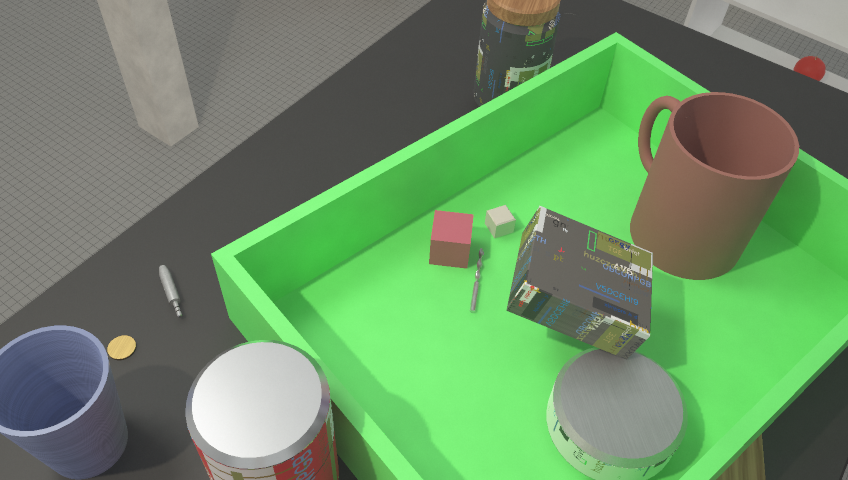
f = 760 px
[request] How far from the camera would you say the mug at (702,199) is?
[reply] Approximately 52.8cm.
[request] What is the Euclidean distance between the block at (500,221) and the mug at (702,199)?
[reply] Approximately 15.0cm.
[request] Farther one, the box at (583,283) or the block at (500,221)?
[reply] The block.
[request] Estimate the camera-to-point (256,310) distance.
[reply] Approximately 47.4cm.
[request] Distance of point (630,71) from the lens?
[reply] Approximately 66.4cm.
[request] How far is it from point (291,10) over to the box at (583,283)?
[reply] Approximately 205.8cm.
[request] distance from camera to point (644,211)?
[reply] Approximately 58.5cm.
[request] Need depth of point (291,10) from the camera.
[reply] Approximately 234.4cm.
